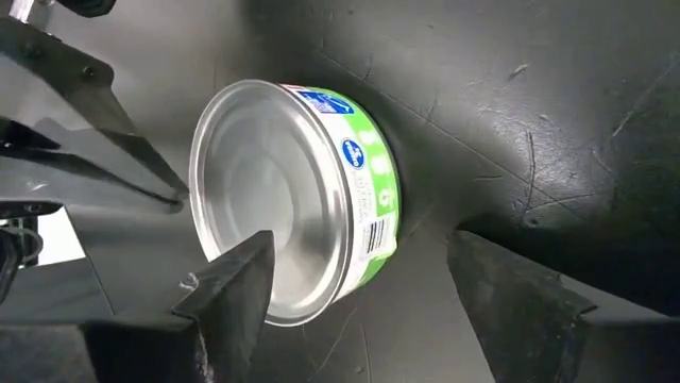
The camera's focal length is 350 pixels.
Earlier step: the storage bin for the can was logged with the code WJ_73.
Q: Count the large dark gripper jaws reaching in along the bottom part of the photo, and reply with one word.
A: Two
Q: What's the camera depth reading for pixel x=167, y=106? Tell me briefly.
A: Along the camera's viewing axis, pixel x=167, y=106 is 22.2 centimetres out.
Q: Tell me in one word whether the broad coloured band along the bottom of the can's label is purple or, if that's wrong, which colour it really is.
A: Green
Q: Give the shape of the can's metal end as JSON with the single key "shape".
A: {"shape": "circle"}
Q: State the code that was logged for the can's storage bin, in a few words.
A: Bin code WJ_73
